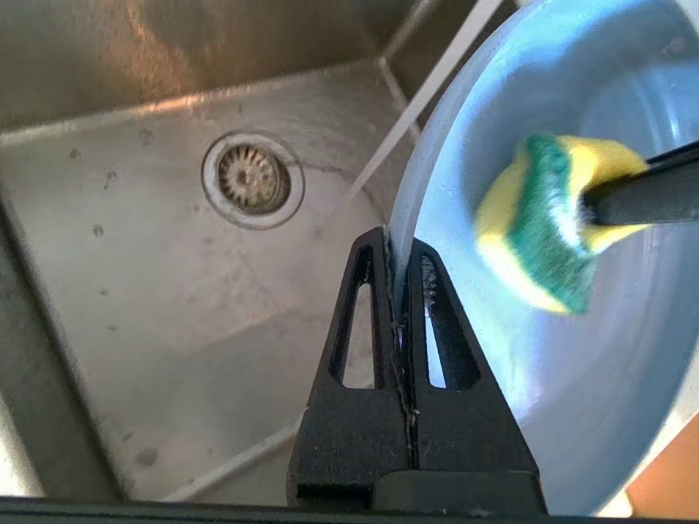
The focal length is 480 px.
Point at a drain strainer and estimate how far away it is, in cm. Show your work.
Location: (252, 175)
Edges: (203, 181), (303, 181)
Size in pixels = 303 - 203 = 100 px
True size ≈ 11.3 cm
Distance = focal length × true size / size in pixels = 480 × 11.3 / 100 = 54.2 cm
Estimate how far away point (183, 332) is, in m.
0.468
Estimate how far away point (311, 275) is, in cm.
53.5
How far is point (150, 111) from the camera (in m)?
0.507
